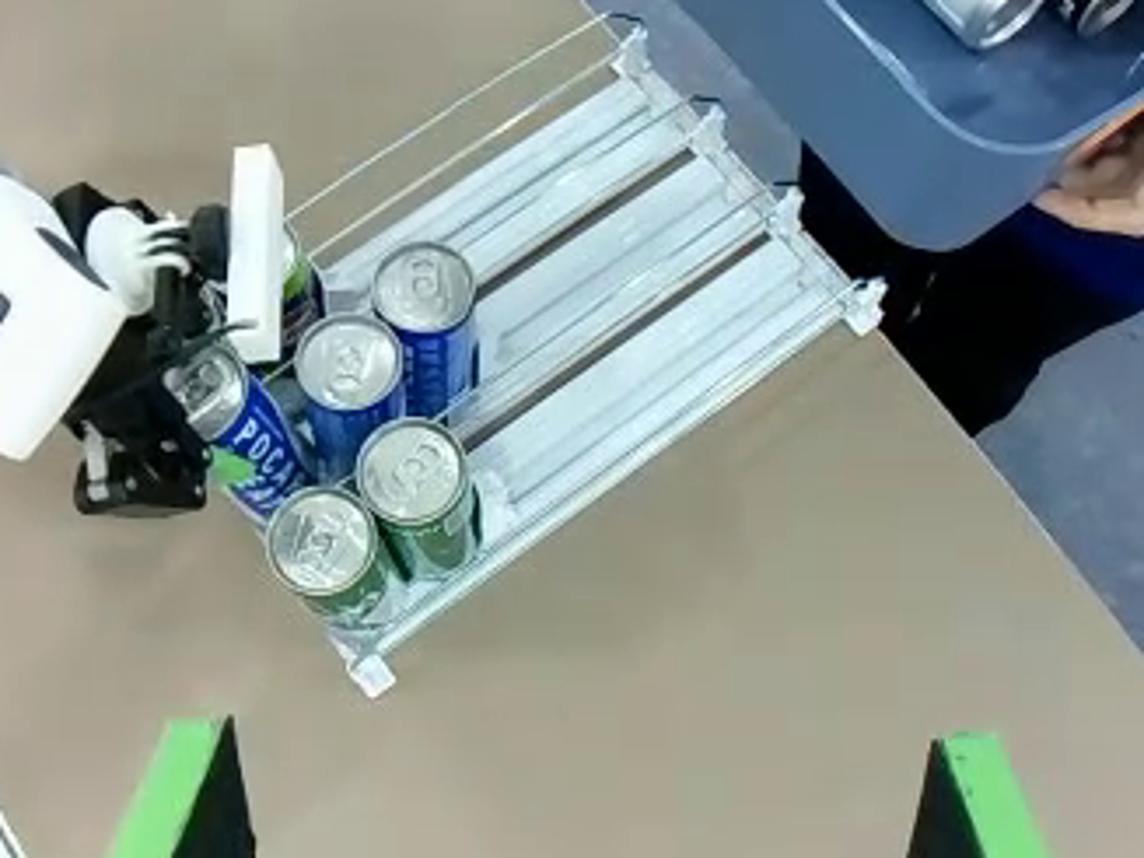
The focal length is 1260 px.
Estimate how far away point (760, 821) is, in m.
0.659
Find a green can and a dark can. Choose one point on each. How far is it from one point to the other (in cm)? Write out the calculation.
Green can: pixel (411, 471), depth ~ 57.9 cm
Dark can: pixel (348, 355), depth ~ 59.9 cm
Gap across the image ~ 6.3 cm
Depth gap = 59.9 - 57.9 = 2.0 cm
Straight-line distance = sqrt(gap across the image**2 + depth gap**2) = sqrt(6.3**2 + 2.0**2) = 6.6 cm
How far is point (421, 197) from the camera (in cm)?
78.7
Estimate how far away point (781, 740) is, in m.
0.673
